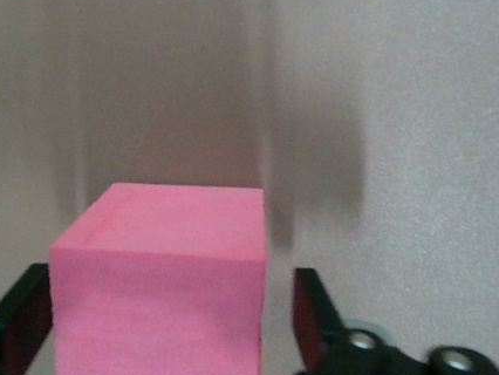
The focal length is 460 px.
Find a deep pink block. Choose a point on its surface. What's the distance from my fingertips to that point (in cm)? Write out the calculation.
Where the fingertips would meet: pixel (174, 295), depth ~ 16.4 cm
Deep pink block: pixel (158, 267), depth ~ 11.6 cm
Forward = object depth - fingertip depth = 11.6 - 16.4 = -4.8 cm
Right of the fingertips ~ -0.1 cm
Down from the fingertips ~ -2.5 cm
Straight-line distance = sqrt(forward**2 + right**2 + down**2) = sqrt((-4.8)**2 + (-0.1)**2 + (-2.5)**2) = 5.4 cm
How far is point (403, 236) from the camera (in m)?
0.161
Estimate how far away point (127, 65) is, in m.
0.175
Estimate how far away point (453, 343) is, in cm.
16.3
